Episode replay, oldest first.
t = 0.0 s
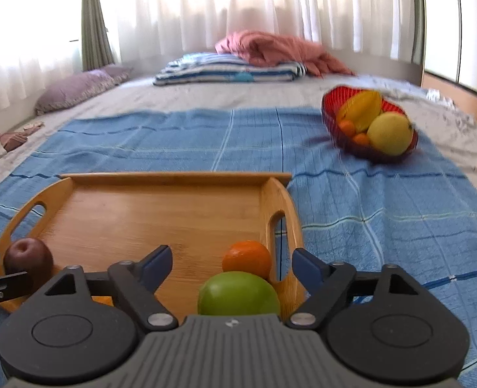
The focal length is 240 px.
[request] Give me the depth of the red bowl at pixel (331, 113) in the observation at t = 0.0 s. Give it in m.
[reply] 0.455m
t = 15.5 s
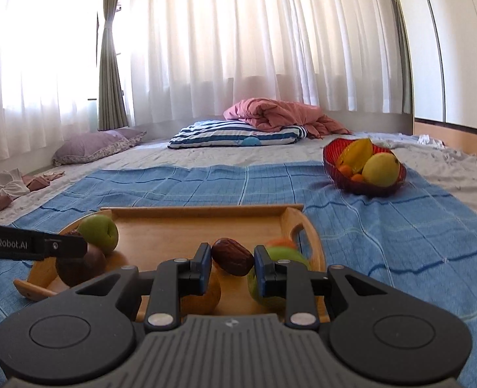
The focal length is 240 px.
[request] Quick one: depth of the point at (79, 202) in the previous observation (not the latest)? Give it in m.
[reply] 0.310m
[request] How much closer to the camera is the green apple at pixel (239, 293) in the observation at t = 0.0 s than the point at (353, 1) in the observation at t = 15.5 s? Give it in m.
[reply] 1.138m
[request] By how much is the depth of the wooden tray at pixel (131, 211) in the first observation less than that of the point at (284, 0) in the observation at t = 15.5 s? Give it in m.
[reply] 1.070m
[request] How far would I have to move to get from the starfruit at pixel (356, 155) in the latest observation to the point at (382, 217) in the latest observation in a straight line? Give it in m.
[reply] 0.211m
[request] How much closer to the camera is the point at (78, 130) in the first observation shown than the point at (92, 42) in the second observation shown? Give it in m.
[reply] 0.955m
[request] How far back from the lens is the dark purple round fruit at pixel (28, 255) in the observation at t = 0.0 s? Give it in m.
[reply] 0.171m
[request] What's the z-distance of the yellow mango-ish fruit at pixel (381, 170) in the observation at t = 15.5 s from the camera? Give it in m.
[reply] 0.452m
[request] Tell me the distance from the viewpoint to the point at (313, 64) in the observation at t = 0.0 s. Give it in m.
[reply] 1.138m
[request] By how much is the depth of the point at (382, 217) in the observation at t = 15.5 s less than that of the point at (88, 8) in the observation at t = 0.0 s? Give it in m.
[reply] 0.679m
